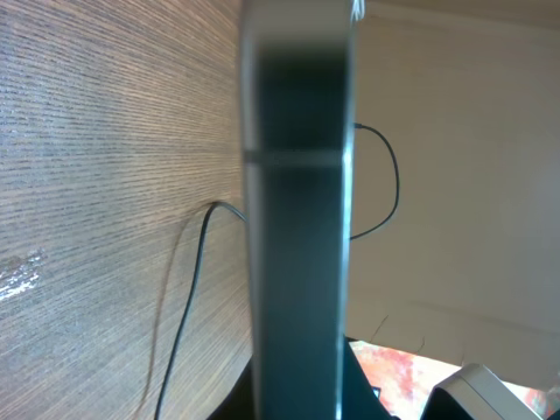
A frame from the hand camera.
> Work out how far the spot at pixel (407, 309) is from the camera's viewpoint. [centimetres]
It's roughly 84.4 centimetres from the lens.
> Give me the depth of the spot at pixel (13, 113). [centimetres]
About 14.3 centimetres.
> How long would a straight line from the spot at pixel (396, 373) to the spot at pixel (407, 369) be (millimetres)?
77 millimetres
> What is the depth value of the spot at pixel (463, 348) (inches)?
That's 32.6 inches.
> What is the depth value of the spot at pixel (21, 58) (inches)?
It's roughly 5.6 inches from the lens.
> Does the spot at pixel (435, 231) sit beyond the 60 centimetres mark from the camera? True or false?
True.
